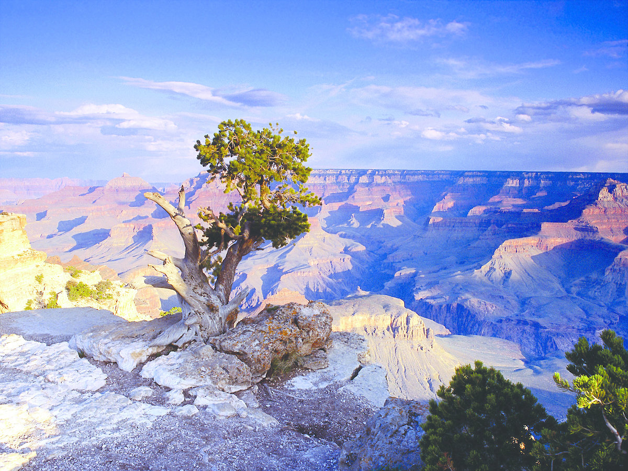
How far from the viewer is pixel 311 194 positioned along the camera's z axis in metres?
16.3

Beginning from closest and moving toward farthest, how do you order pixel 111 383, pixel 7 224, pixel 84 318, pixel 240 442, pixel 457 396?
pixel 457 396 < pixel 240 442 < pixel 111 383 < pixel 84 318 < pixel 7 224

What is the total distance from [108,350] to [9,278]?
65.7ft

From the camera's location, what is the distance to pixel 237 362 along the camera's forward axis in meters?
13.0

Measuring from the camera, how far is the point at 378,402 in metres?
12.9

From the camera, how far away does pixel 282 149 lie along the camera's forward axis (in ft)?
50.3

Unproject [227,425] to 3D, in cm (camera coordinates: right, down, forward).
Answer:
(-242, 534, 995)

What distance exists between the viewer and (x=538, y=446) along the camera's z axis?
502 centimetres

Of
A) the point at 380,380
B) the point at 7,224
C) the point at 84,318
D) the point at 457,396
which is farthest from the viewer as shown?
the point at 7,224

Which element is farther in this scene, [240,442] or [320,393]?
[320,393]

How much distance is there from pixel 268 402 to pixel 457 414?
24.5 feet

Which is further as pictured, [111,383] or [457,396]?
[111,383]

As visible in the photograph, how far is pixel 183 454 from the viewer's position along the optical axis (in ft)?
27.3

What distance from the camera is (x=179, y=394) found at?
11.1 m

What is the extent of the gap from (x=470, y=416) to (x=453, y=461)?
0.80 meters

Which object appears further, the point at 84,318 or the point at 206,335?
the point at 84,318

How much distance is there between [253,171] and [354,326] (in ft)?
218

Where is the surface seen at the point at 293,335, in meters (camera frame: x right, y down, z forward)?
(-0.85, 4.23, 14.95)

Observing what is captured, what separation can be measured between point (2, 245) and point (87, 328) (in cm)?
1666

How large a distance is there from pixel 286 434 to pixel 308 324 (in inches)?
223

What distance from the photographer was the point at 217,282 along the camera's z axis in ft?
54.2

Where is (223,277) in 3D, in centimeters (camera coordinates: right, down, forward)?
(-421, 196, 1652)

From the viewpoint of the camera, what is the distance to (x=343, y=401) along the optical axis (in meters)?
12.7
